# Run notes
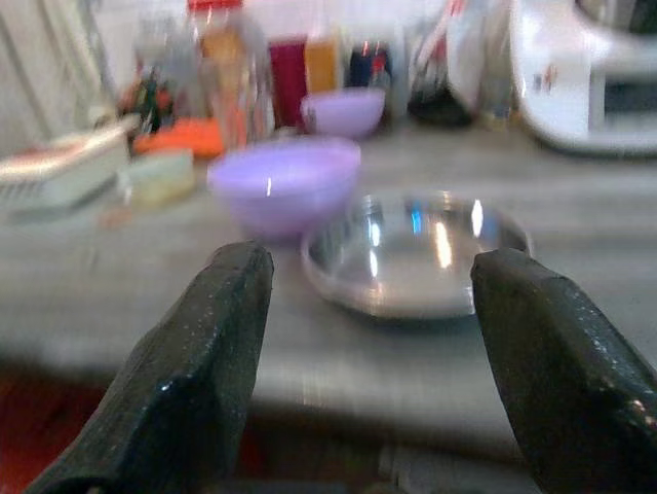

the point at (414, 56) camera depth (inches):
28.9
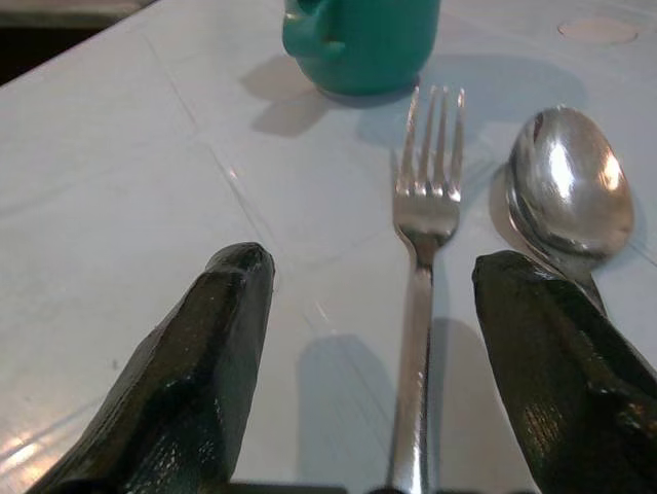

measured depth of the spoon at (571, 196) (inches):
5.1
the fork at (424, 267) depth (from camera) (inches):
5.3
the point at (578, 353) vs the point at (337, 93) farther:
point at (337, 93)
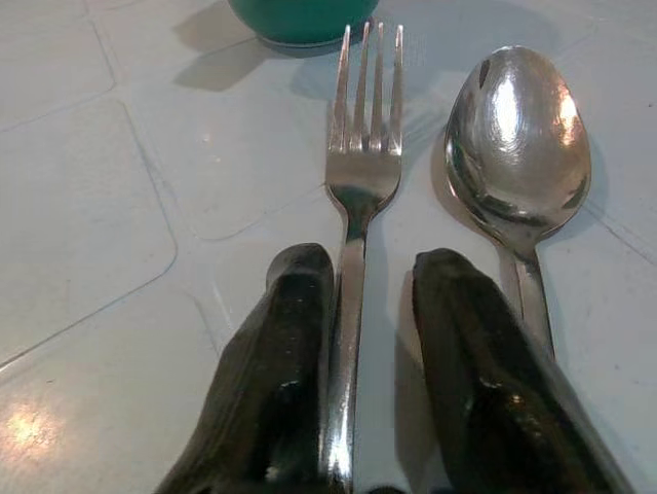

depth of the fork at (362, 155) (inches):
5.3
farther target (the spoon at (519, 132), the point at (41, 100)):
point at (41, 100)
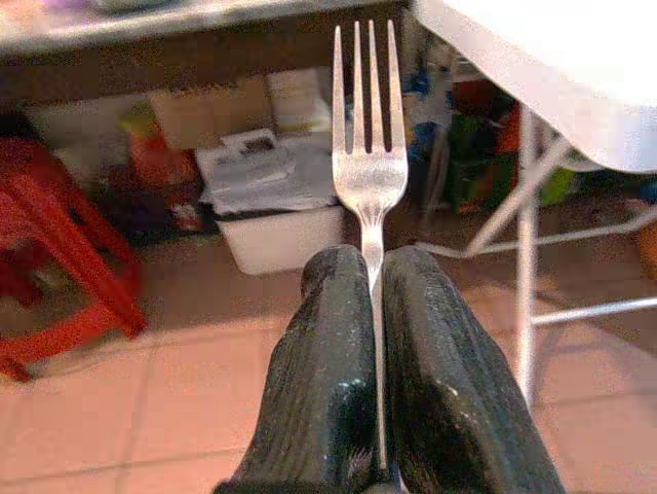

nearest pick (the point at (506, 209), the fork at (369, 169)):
fork at (369, 169)
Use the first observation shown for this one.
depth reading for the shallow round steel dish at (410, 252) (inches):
12.6
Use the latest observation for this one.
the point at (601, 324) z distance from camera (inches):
37.0
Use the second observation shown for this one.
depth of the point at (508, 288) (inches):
3.3
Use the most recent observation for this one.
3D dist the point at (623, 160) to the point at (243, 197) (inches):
34.4
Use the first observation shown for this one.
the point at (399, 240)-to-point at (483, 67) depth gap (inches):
15.0
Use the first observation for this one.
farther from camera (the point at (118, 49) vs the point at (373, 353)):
point at (118, 49)
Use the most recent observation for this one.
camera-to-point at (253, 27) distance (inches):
22.0
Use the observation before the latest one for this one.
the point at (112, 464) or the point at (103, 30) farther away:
point at (103, 30)
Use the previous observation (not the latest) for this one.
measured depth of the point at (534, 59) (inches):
5.0
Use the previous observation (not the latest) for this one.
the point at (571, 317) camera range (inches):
3.9
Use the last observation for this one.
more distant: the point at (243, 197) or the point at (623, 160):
point at (243, 197)
